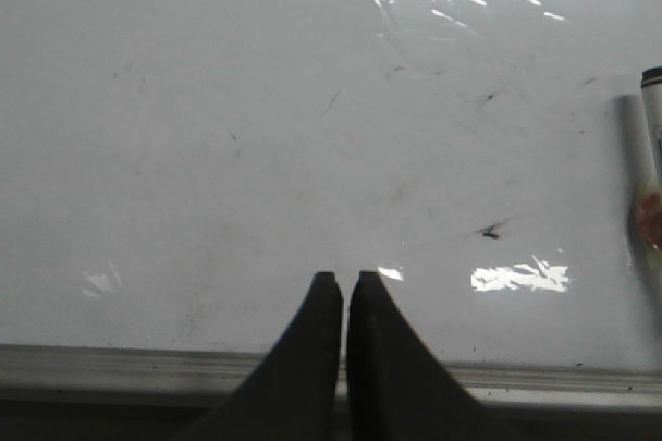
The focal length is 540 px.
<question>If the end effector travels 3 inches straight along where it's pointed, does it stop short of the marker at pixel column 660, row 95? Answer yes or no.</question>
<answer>yes</answer>
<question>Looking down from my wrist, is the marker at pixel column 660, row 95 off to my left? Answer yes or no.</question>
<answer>no</answer>
